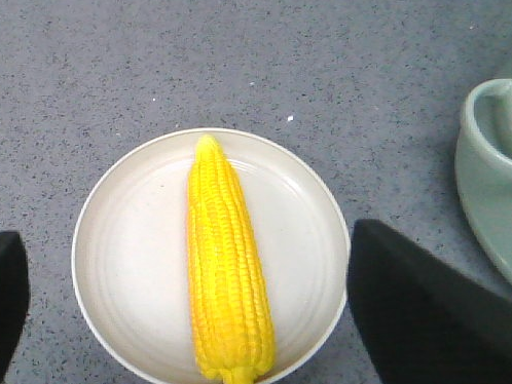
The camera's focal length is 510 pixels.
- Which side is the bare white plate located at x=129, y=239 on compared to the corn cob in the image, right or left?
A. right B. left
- B. left
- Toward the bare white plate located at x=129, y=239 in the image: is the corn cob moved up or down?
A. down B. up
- B. up
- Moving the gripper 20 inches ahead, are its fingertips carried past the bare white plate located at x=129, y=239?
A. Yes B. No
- A. Yes
